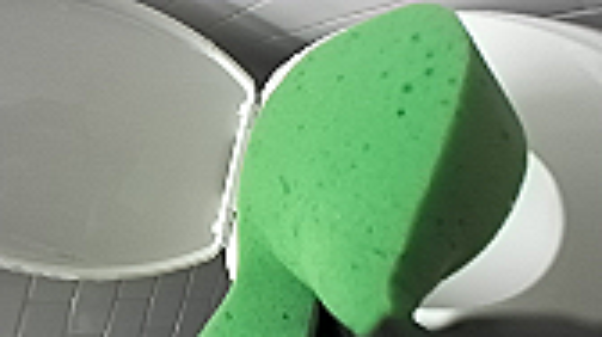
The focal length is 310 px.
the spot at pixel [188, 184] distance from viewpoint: 48.9 centimeters
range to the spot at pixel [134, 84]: 47.1 centimeters
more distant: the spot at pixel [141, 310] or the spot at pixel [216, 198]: the spot at pixel [141, 310]
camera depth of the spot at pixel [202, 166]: 49.4 centimeters
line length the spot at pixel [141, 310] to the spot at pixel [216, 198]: 45.2 centimeters
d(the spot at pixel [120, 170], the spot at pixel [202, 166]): 12.0 centimeters
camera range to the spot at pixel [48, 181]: 42.1 centimeters
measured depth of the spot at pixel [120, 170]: 47.0 centimeters
